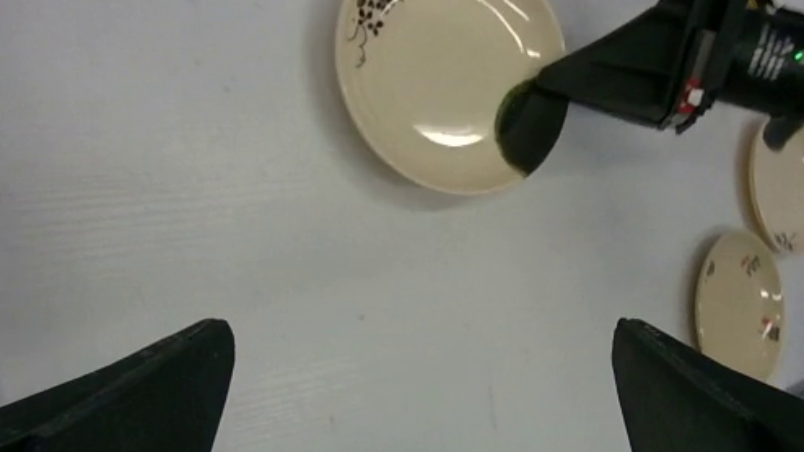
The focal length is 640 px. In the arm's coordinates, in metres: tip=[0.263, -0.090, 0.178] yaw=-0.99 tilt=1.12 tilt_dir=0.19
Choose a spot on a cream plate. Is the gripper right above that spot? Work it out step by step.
Cream plate: pixel (443, 28)
Going straight down, the gripper lands at: (193, 331)
Gap right in the image ≈ 0.139 m
Gap up in the image ≈ 0.183 m
Image right, in the arm's axes = (cos(yaw), sin(yaw)) = (cos(-0.99), sin(-0.99)) = (0.549, -0.836)
Image up, in the arm's axes = (-sin(yaw), cos(yaw)) = (0.836, 0.549)
Move = gap right · image right + gap up · image up = 0.139 · (0.549, -0.836) + 0.183 · (0.836, 0.549) = (0.229, -0.016) m
Target = tip + move = (0.263, -0.090) + (0.229, -0.016) = (0.492, -0.106) m
Distance to move = √(0.229² + (-0.016)²) = 0.230 m
Lined up (within 0.02 m)? 0.230 ≥ 0.02, so no
